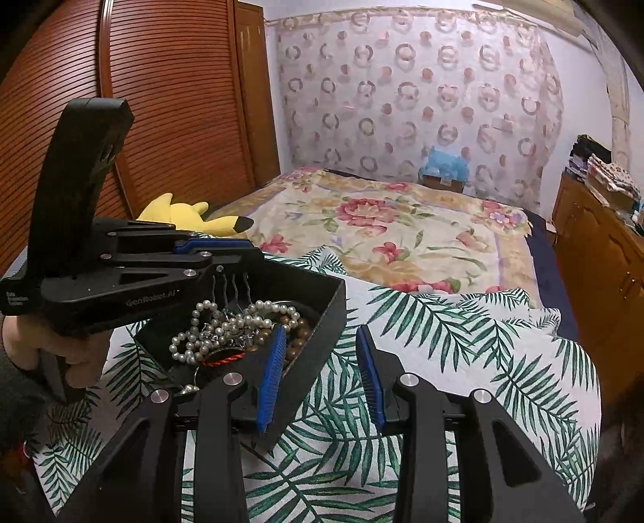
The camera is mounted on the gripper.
[request] Quick sanity check: pixel column 523, row 179 more than 0.7 meters out from the camera?
[reply] Yes.
[request] Quick sanity check: pixel column 159, row 299 more than 0.04 meters out from the camera?
[reply] Yes.
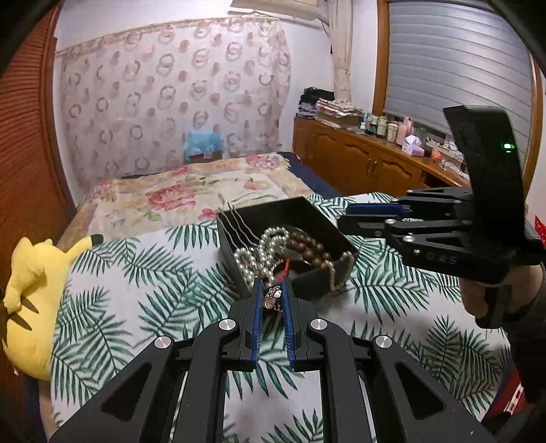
[request] Quick sanity check: pixel column 310, row 151 more than 3 meters out from the camera?
[reply] No.
[request] Quick sanity check: pixel column 294, row 270 more than 0.2 meters out from the camera?
[reply] Yes.
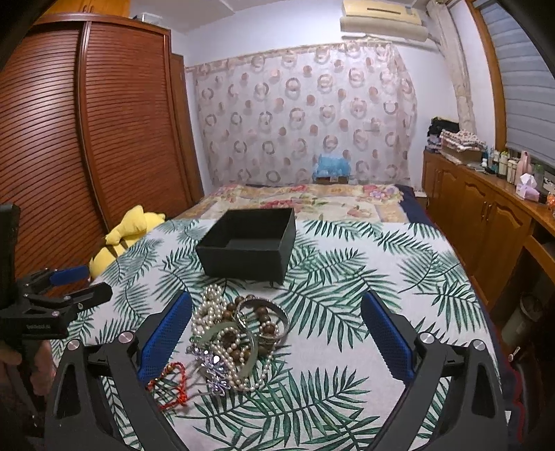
[request] Quick sanity check: pixel column 212, row 122 more than 0.93 meters out from the camera?
[reply] Yes.
[request] Quick sanity check: pixel column 146, row 198 more than 0.7 meters out from the camera?
[reply] Yes.
